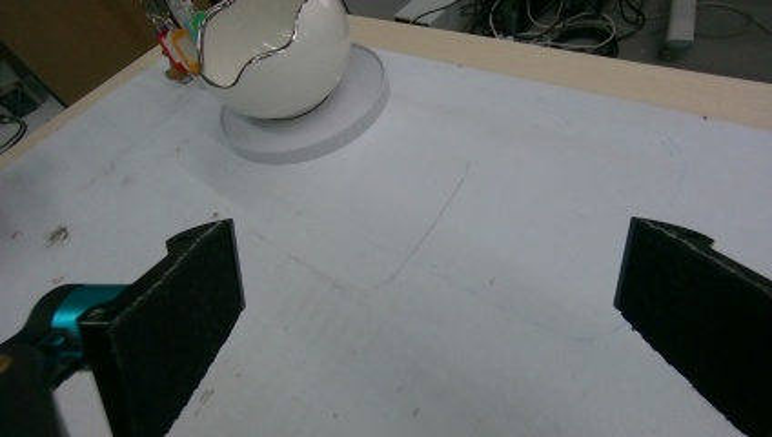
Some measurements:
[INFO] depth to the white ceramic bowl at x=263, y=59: 28.6 centimetres
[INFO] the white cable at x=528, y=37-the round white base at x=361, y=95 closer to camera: the round white base
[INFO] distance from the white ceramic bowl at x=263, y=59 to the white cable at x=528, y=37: 141.9 centimetres
